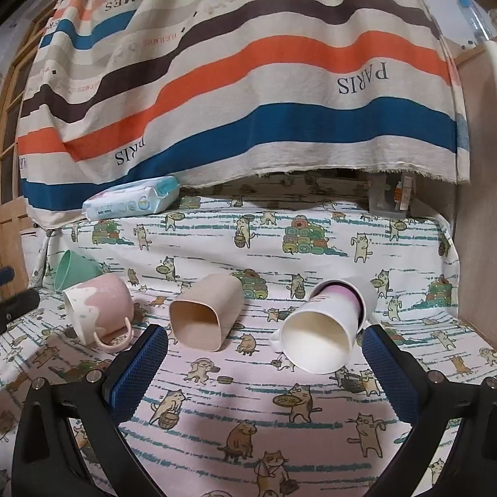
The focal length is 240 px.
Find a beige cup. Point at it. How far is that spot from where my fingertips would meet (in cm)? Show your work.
Where the fingertips would meet: pixel (267, 323), depth ≈ 12.9 cm
Beige cup: pixel (204, 313), depth ≈ 30.7 cm
Ahead = object depth - fingertip depth = 30.7 - 12.9 = 17.8 cm
Right of the fingertips ≈ -8.4 cm
Down from the fingertips ≈ 3.8 cm
Distance = √(ahead² + right² + down²) = √(17.8² + (-8.4)² + 3.8²) = 20.0 cm
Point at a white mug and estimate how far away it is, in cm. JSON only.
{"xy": [317, 337], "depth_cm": 26.8}
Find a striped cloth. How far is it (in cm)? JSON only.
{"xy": [202, 92], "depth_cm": 34.9}
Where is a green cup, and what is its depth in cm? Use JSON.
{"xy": [75, 270], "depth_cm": 34.8}
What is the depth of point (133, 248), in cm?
40.8
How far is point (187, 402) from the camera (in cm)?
18.7
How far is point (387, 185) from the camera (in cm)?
34.4
